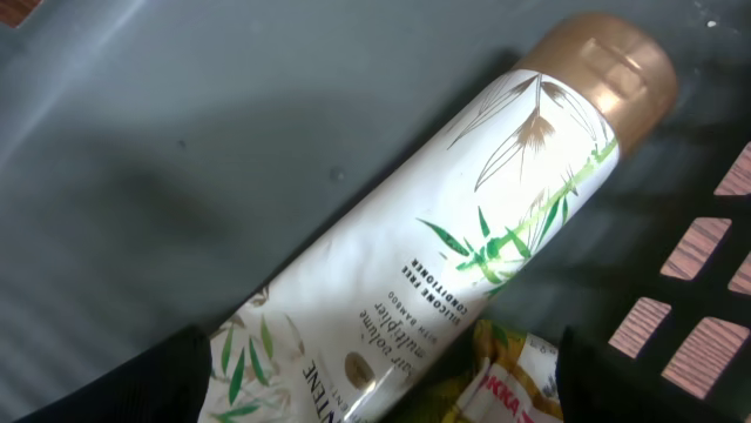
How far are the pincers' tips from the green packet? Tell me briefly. From the fingertips, the distance to the green packet comes to 4.2 centimeters.
